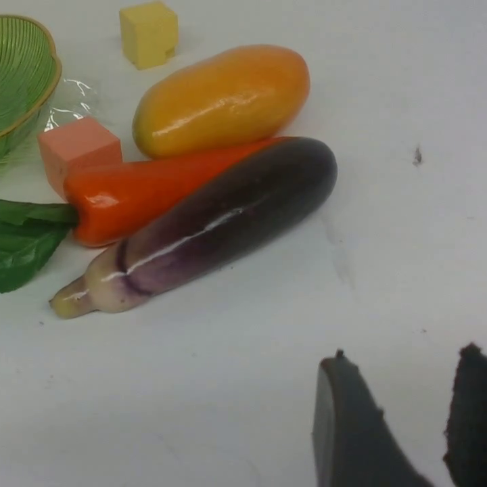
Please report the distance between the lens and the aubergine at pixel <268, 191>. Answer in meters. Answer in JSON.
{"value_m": 0.301}

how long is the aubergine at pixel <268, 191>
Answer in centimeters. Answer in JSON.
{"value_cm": 16.4}

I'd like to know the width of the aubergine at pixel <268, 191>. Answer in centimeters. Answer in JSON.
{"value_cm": 3.6}

